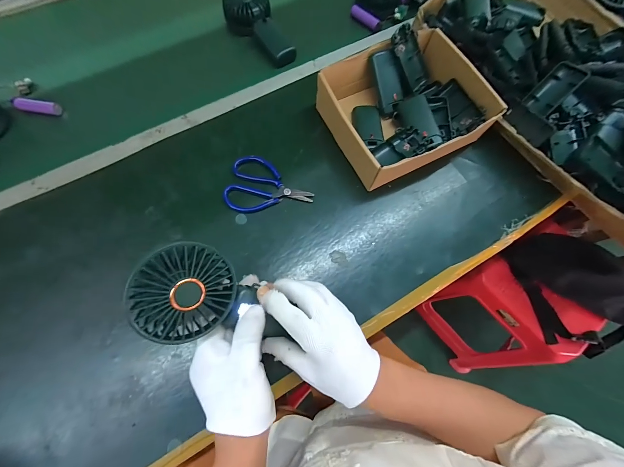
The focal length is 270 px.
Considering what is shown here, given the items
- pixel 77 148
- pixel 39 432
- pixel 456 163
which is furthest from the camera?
pixel 77 148

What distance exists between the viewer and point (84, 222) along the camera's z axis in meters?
0.38

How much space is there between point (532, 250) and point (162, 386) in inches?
30.61

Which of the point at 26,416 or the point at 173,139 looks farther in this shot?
the point at 173,139

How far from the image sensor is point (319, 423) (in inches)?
14.95

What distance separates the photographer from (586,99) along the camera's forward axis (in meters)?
0.41

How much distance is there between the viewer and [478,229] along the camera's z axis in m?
0.40

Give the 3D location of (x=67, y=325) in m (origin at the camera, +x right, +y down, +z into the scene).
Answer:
(-0.303, 0.114, 0.334)

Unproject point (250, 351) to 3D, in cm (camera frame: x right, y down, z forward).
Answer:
(-5.7, 11.0, 25.1)

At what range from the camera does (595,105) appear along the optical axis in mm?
406

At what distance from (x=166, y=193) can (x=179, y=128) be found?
0.12 metres

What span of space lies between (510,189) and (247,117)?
428mm

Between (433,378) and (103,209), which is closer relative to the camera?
(433,378)

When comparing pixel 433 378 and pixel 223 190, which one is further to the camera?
pixel 223 190

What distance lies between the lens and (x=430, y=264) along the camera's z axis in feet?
1.24

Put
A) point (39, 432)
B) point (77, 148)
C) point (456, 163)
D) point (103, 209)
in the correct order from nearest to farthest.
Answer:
point (39, 432) < point (103, 209) < point (456, 163) < point (77, 148)

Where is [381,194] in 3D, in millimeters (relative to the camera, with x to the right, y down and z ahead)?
(104, -59, 408)

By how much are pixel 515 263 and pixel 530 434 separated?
0.48 m

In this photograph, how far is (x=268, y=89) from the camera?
45.5 centimetres

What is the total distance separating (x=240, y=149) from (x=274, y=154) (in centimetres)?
5.3

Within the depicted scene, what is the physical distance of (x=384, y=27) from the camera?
0.52 m

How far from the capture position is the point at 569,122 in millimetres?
404

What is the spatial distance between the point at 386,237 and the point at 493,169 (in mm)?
213
